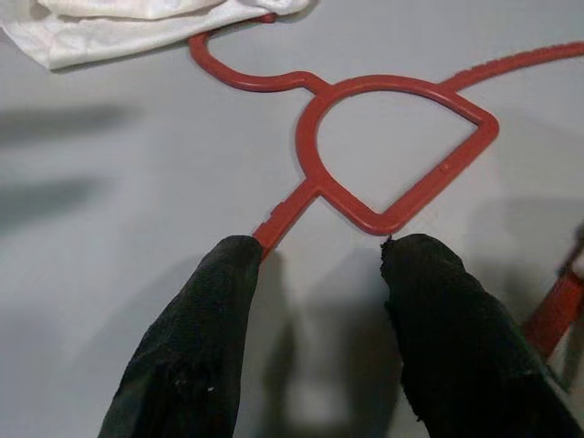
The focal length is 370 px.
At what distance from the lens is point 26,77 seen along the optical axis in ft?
0.52

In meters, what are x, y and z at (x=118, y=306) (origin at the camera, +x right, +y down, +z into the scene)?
(-0.048, 0.025, 0.102)

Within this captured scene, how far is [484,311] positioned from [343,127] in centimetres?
9.7

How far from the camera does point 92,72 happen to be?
0.16 meters

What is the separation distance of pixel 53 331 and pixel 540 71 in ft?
0.72

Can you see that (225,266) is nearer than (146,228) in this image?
Yes

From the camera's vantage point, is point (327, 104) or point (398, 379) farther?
point (327, 104)

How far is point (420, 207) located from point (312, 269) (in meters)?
0.04

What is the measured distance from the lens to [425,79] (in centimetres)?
16.5

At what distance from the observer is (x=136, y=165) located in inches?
5.19

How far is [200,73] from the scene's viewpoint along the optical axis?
165 millimetres

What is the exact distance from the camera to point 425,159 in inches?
5.30

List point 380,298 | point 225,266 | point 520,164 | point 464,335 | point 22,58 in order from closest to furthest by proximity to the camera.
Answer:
1. point 464,335
2. point 225,266
3. point 380,298
4. point 520,164
5. point 22,58

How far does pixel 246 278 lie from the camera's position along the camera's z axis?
87 mm

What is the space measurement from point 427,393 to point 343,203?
0.214ft

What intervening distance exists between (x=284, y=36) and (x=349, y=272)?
0.426 ft

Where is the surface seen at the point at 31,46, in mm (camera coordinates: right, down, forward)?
(-122, -80, 173)

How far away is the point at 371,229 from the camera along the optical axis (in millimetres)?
117

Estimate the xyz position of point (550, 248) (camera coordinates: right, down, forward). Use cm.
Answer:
(8.2, 1.1, 11.4)

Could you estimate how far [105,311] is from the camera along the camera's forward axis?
0.10 meters

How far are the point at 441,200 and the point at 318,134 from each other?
5.2 cm

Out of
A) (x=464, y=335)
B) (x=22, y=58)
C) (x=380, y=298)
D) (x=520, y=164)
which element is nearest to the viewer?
(x=464, y=335)

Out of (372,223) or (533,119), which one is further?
(533,119)
